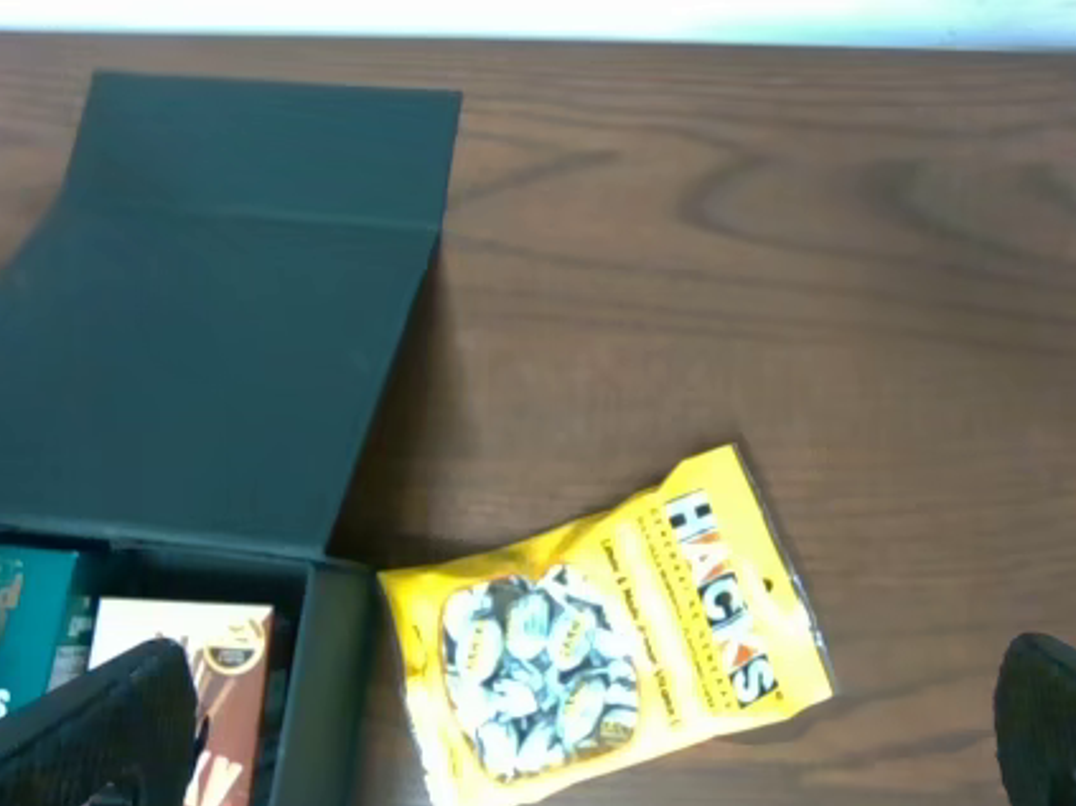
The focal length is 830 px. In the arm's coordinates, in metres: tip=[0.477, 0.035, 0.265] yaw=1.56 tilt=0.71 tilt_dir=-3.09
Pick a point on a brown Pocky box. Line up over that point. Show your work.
Brown Pocky box: pixel (220, 631)
Where the gripper would land: (615, 653)
Gap right in the picture ≈ -0.162 m
Gap up in the picture ≈ 0.006 m
Picture right, in the arm's axes = (cos(yaw), sin(yaw)) = (cos(1.56), sin(1.56)) = (0.011, 1.000)
Picture up, in the arm's axes = (-sin(yaw), cos(yaw)) = (-1.000, 0.011)
Move = gap right × picture right + gap up × picture up = -0.162 × (0.011, 1.000) + 0.006 × (-1.000, 0.011) = (-0.008, -0.162) m
Goal = tip + move = (0.477, 0.035) + (-0.008, -0.162) = (0.469, -0.127) m
Distance to move = √((-0.008)² + (-0.162)²) = 0.162 m
Lined up before the move (within 0.02 m)? 0.162 ≥ 0.02, so no
